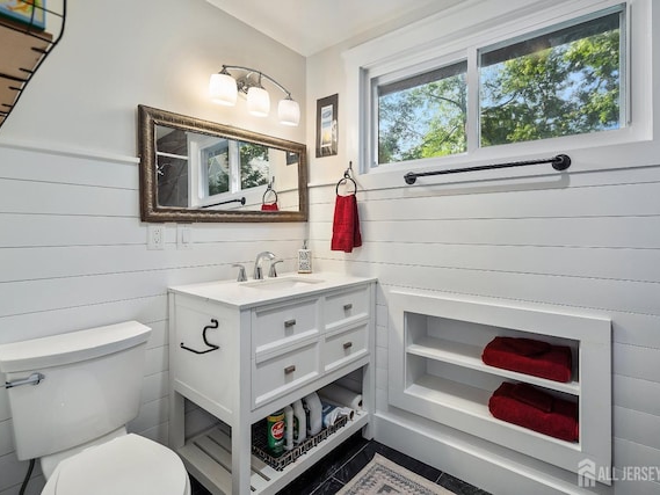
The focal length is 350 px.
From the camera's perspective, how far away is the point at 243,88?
6.60ft

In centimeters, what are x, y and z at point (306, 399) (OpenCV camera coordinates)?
(-12, 78, 180)

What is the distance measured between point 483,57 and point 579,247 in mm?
1040

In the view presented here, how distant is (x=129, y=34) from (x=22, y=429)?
5.27 feet

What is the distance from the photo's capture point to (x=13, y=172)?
1.28 metres

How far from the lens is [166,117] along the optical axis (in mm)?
1661

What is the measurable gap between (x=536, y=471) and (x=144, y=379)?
1.79m

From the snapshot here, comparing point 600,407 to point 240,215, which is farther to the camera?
point 240,215

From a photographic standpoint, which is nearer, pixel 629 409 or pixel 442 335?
pixel 629 409

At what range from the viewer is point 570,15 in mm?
1498

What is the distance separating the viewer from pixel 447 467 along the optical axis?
1.73 metres

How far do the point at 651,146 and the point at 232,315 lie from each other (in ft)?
5.48

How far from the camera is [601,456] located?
135cm

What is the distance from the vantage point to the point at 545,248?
1.52 m

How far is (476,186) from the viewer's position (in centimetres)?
168

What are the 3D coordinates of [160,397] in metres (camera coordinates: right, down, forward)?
(-0.81, 0.72, 1.68)

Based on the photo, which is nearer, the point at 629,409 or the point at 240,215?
the point at 629,409

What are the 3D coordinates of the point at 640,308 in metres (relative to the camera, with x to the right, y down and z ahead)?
(1.17, 0.23, 1.32)

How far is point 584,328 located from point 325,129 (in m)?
1.75

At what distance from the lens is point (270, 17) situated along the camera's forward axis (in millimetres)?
1990

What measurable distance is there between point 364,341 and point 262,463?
0.77 m
